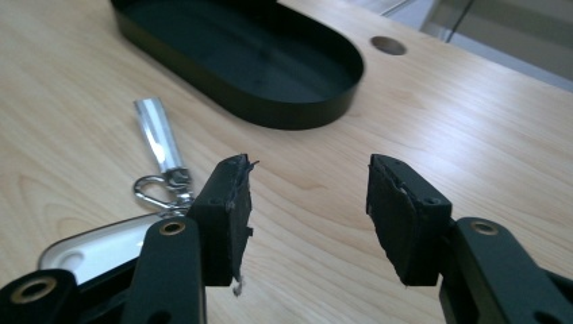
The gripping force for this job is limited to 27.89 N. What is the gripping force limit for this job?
27.89 N

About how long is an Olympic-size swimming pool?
50 metres

What distance separates the tray at (284, 104) from the spot at (102, 247)? Answer in a sentence.
The distance separating the tray at (284, 104) and the spot at (102, 247) is roughly 14.9 cm.

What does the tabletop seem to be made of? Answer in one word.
Wood

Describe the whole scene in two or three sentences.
A black two-fingered gripper reaches in from the bottom of the view over a light wood-grain table. A dark tray with rounded ends sits further back, and a white tag-like item with a shiny metal clasp lies at the left, partly behind a finger. A small dark disc is set on the table behind the tray.

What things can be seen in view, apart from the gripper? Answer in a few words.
Dark tray, white item with metal clasp, dark disc, table

